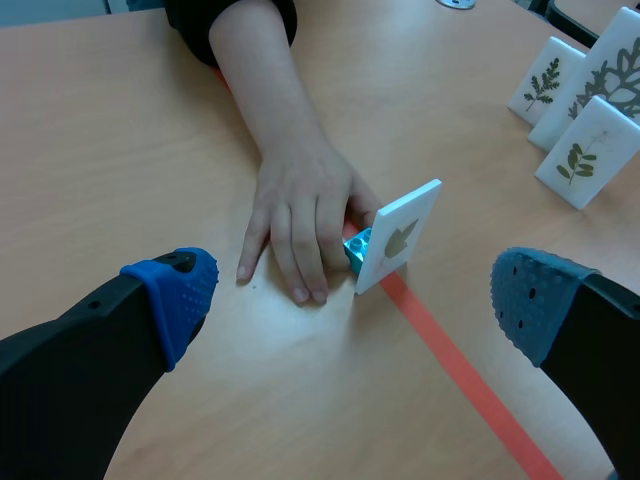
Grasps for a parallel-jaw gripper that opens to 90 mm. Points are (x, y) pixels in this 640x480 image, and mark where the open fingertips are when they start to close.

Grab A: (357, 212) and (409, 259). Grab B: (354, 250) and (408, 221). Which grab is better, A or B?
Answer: A

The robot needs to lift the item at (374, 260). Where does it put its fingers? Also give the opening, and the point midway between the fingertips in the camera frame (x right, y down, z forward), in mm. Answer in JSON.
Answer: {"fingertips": [[358, 214], [436, 239]], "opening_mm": 58, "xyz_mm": [52, -15, 280]}

